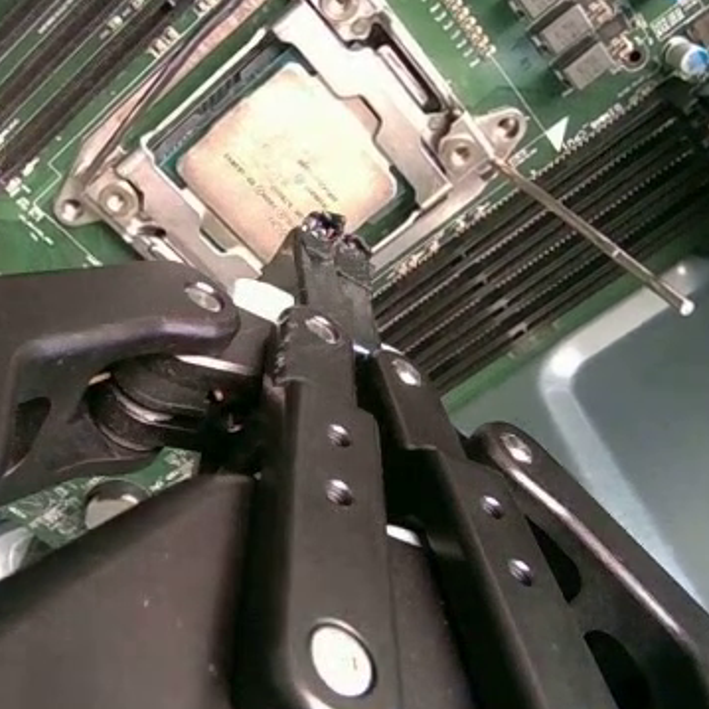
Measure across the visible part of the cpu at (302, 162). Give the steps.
Physical span ~ 4.0 cm
Edges: (230, 226), (356, 115)
Span in pixels = sqrt((356 - 230)**2 + (226 - 115)**2) = 168 px
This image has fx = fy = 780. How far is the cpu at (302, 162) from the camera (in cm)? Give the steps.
Depth = focal length * physical span / span in pixels = 780 * 4.0 / 168 = 18.6 cm
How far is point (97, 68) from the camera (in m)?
0.176
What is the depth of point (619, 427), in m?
0.196
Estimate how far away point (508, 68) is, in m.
0.182
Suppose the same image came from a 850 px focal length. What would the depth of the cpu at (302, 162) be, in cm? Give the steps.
Depth = focal length * physical span / span in pixels = 850 * 4.0 / 168 = 20.2 cm
